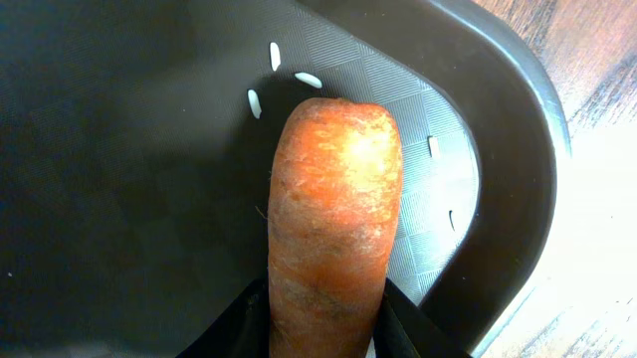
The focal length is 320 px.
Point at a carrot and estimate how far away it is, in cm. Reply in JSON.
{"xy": [336, 168], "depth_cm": 6.6}
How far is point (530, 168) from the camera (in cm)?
7.5
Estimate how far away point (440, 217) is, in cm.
9.1
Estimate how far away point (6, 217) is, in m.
0.091
